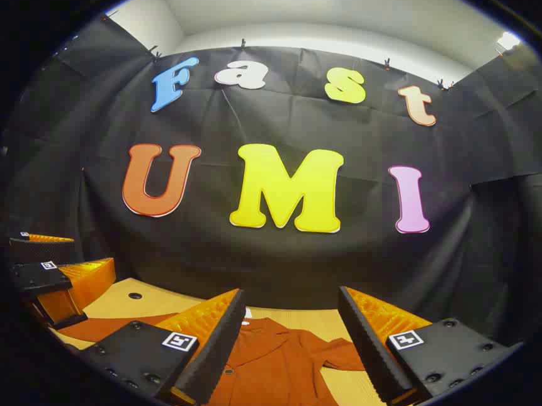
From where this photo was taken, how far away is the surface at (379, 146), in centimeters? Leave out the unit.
70
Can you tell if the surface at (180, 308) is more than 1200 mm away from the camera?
no
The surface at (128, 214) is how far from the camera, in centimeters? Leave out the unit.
63
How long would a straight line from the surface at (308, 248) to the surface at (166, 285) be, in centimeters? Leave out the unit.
57
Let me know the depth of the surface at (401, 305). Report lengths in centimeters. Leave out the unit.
62
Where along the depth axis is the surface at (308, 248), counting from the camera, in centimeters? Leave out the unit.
62
